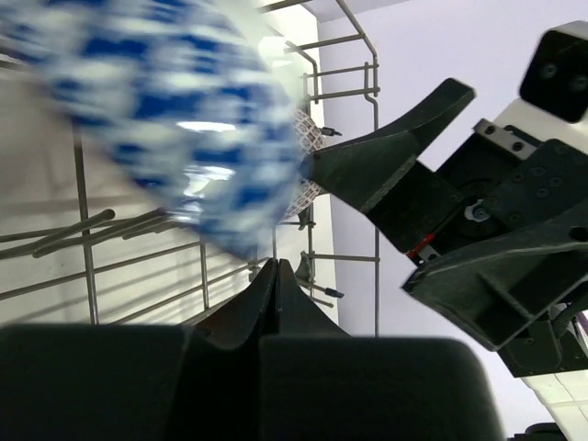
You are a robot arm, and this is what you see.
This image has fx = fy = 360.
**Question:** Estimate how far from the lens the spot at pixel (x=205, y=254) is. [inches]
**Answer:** 14.5

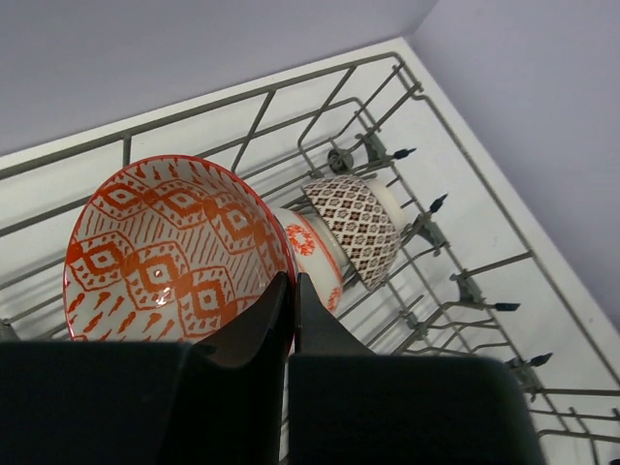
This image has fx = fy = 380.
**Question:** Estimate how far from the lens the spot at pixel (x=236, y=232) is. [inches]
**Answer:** 7.3

